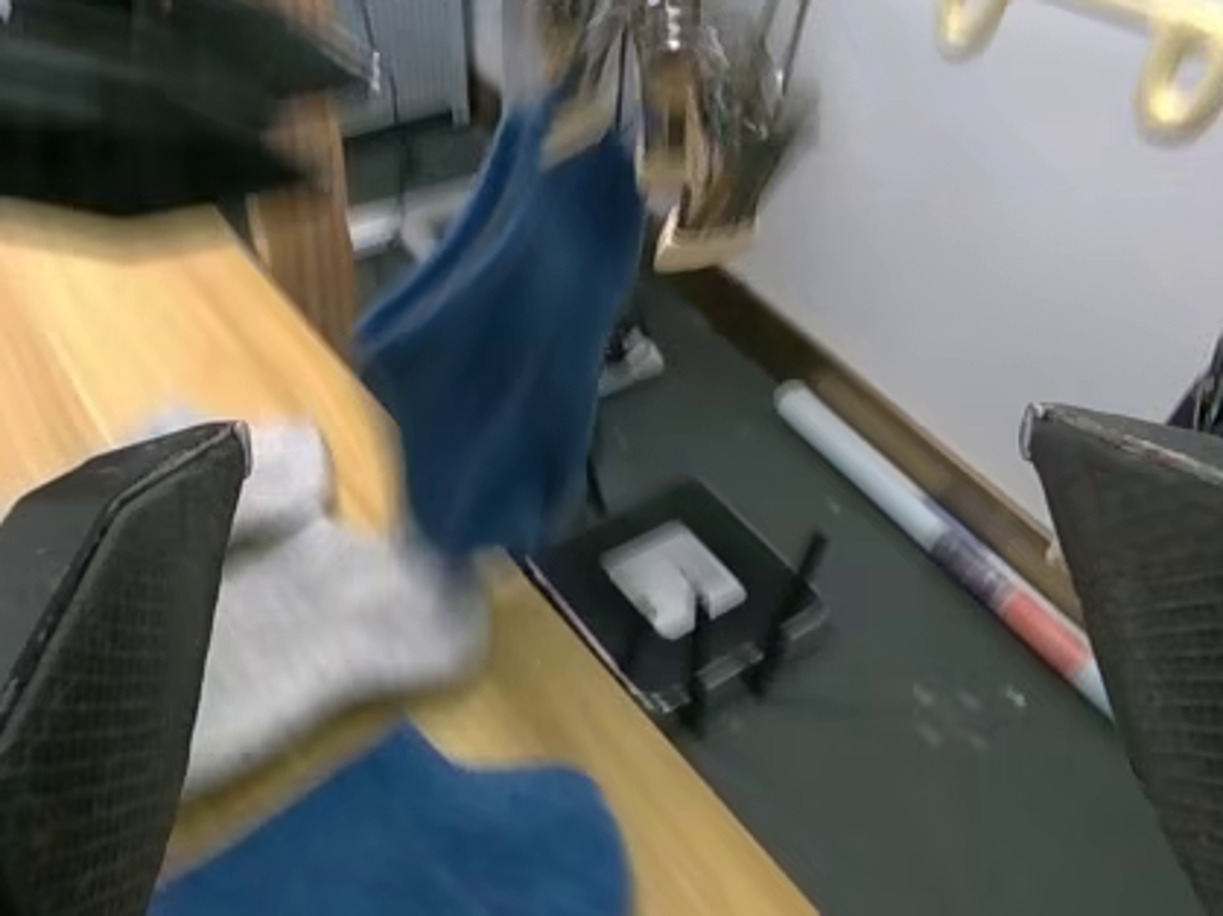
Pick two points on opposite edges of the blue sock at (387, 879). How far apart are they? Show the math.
Physical size ≈ 12.3 cm
Endpoints: (179, 879), (626, 879)
Size in the image = 626 - 179 = 447 px
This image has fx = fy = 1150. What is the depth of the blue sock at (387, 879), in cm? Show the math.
Depth = focal length · physical size / size in the image = 1150 · 12.3 / 447 = 31.6 cm
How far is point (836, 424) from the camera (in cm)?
140.7
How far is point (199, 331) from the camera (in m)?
0.530
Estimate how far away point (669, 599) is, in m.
1.136
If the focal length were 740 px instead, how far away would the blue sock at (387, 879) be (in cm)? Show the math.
Depth = focal length · physical size / size in the image = 740 · 12.3 / 447 = 20.4 cm
